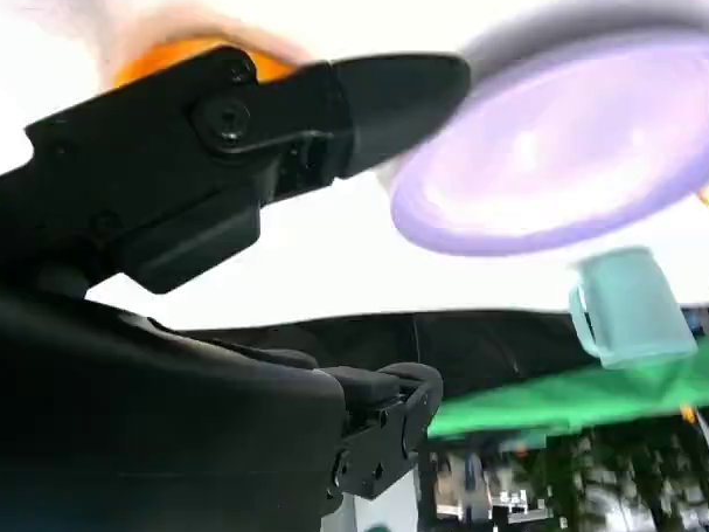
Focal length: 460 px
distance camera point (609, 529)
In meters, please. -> 3.45
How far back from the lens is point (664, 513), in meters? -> 3.27
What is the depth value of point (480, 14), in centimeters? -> 18
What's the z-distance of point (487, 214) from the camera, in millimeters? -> 321
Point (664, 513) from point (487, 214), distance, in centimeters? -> 407
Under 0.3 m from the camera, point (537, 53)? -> yes
